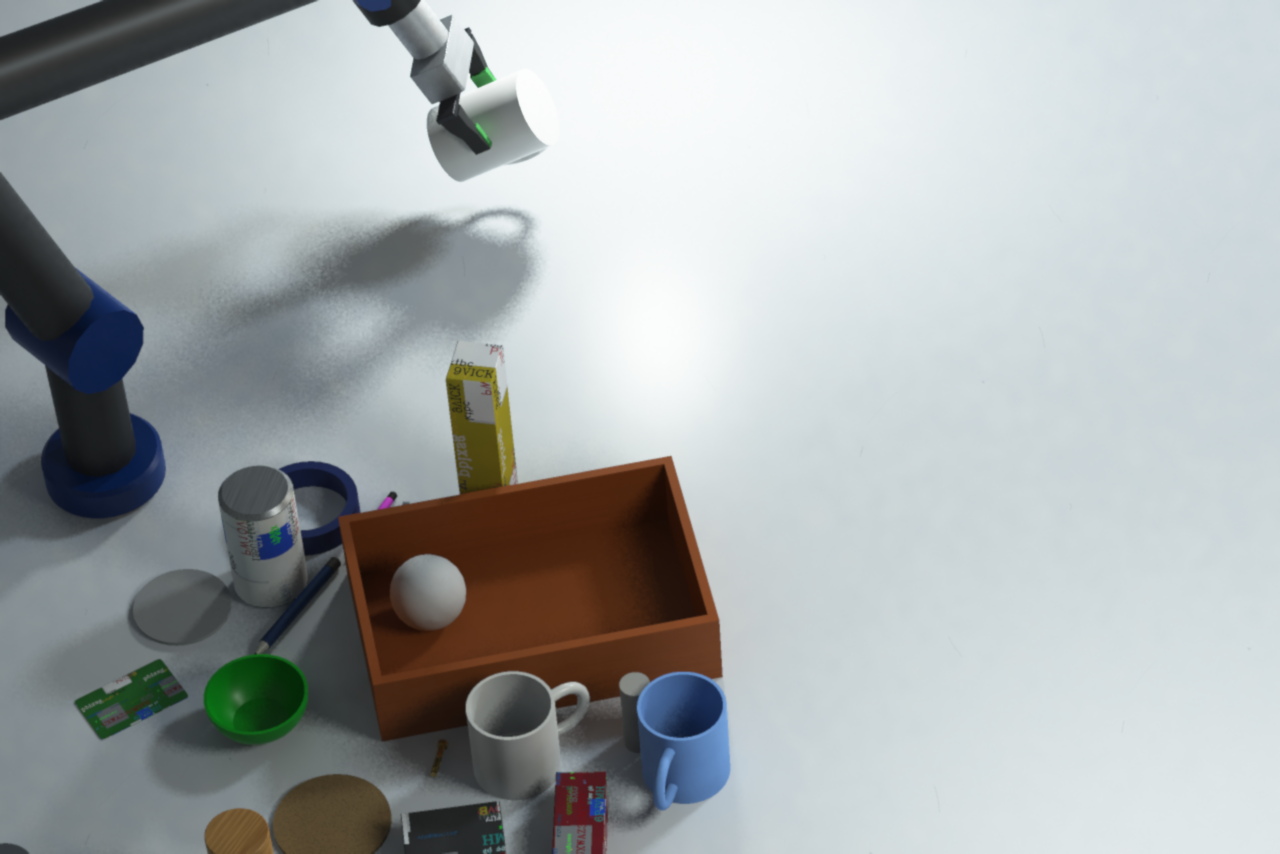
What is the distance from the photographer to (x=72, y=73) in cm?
343.3

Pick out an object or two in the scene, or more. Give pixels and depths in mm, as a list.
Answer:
- mug (683,738): 3391 mm
- ball (427,592): 3549 mm

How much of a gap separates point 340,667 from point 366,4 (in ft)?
2.02

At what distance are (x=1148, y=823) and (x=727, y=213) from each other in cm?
83.6

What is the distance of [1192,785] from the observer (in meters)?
3.43

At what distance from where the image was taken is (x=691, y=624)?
3.49 meters

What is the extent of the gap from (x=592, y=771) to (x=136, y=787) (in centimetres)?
39.5

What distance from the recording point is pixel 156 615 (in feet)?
11.89

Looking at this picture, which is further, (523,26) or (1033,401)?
(523,26)

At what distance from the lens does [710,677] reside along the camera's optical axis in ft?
11.62

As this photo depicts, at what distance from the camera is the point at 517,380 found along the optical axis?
12.498 ft

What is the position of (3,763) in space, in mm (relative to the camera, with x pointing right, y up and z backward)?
(-548, -290, -3520)

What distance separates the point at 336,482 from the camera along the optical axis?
146.07 inches

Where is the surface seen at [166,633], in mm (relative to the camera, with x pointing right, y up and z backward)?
(-418, -182, -3608)

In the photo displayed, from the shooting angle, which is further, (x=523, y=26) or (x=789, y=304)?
(x=523, y=26)

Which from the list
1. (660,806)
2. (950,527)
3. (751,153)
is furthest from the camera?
(751,153)

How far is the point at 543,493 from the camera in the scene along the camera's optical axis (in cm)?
361.7

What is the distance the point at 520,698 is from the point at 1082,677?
19.10 inches
